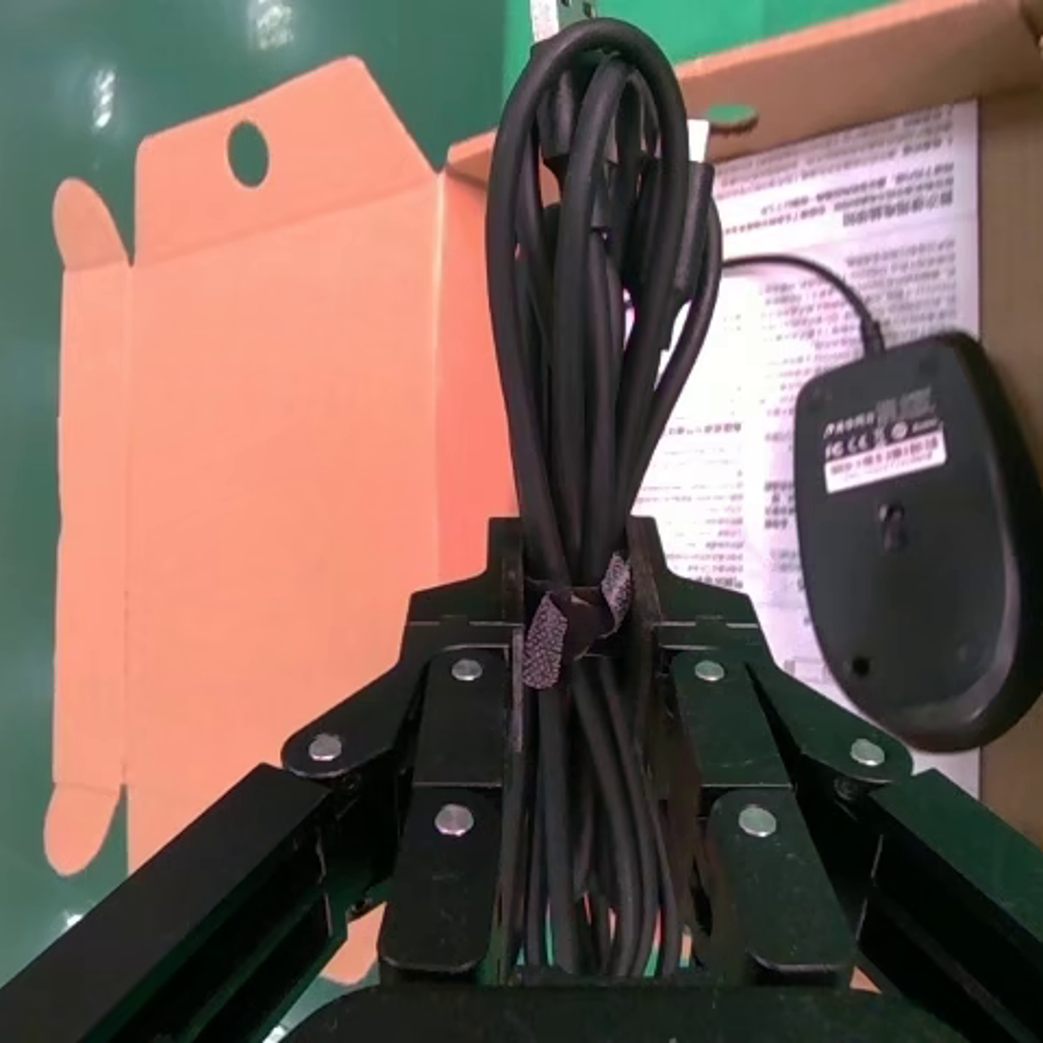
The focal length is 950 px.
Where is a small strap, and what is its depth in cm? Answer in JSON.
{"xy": [579, 613], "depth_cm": 14.7}
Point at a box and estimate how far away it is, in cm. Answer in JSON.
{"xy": [285, 479], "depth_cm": 38.8}
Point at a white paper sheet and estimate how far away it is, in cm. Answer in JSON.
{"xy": [861, 196], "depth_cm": 25.9}
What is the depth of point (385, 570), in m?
0.357
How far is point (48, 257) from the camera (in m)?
0.509
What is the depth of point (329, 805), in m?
0.103
